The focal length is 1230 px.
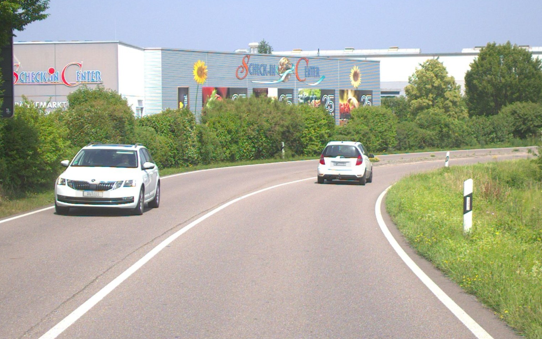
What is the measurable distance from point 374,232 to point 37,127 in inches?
507

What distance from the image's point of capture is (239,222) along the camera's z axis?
23690 mm

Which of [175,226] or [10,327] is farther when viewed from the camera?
[175,226]

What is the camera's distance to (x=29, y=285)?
13669 mm

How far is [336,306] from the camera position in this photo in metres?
11.8

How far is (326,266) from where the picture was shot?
15744 mm

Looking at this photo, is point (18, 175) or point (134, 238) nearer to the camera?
point (134, 238)

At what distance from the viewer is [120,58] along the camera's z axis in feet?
238

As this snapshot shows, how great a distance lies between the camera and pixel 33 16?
1058 inches

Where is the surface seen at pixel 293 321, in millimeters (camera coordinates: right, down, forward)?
(198, 1324, 10745)

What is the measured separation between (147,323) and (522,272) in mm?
4246

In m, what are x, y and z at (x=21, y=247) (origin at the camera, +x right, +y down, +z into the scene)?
(-3.65, 1.13, 17.98)

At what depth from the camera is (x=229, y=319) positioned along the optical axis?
10.9 meters

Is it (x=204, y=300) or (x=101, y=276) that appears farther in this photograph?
(x=101, y=276)

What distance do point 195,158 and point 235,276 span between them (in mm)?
40632

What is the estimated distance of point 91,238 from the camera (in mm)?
19471

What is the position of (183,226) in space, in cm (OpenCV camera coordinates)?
(-159, 103, 2234)

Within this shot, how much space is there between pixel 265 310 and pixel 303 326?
103 centimetres

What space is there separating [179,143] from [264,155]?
45.1ft

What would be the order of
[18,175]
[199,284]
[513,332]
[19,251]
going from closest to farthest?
[513,332] < [199,284] < [19,251] < [18,175]

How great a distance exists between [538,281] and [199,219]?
12.7m

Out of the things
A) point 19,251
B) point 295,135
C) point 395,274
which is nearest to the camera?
point 395,274

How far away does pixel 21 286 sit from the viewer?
13.2m
